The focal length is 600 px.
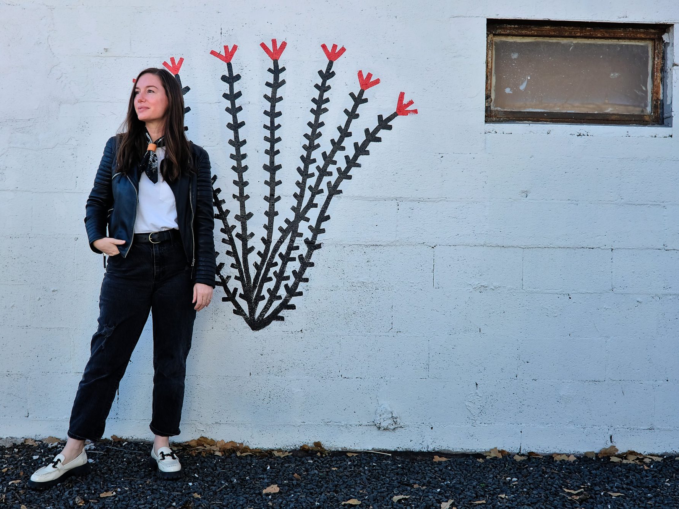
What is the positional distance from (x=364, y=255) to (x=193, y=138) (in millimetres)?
1101

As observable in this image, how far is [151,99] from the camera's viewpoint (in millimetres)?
2694

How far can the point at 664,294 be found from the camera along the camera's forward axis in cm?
326

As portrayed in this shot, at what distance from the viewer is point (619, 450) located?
328 centimetres

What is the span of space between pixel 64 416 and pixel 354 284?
1.72m

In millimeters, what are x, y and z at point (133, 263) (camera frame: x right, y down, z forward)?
(-922, 39, 2647)

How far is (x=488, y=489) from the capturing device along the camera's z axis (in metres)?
2.84

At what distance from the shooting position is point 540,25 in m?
3.28

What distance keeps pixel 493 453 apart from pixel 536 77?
2.07 meters

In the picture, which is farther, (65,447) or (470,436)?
(470,436)

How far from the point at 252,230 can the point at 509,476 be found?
1811mm

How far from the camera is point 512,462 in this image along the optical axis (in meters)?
3.14

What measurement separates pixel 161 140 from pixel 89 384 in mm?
1153

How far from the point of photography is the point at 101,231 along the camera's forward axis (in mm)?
2658

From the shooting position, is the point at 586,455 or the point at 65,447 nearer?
the point at 65,447

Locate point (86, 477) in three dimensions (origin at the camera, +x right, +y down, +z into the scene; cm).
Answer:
(-118, 104, 276)

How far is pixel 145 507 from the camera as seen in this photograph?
2548 mm

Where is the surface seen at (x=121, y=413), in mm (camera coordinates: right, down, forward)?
(-1178, 861, 3198)

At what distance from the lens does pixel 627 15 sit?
10.6 feet

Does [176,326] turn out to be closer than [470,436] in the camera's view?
Yes

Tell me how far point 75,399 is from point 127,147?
1163 mm
